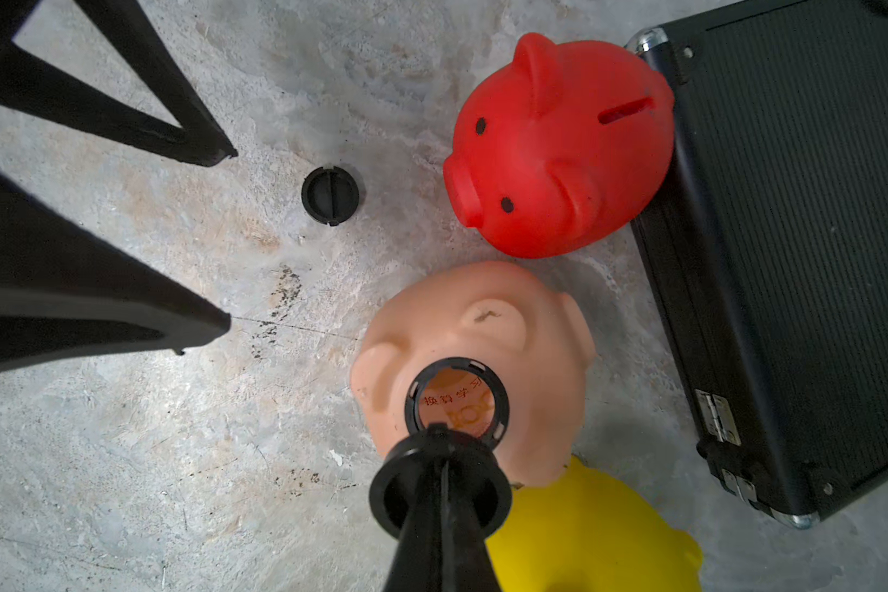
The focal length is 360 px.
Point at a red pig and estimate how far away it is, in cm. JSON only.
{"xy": [556, 166], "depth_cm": 16.0}
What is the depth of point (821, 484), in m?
0.220
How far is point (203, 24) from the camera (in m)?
0.232
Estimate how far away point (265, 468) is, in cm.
23.0
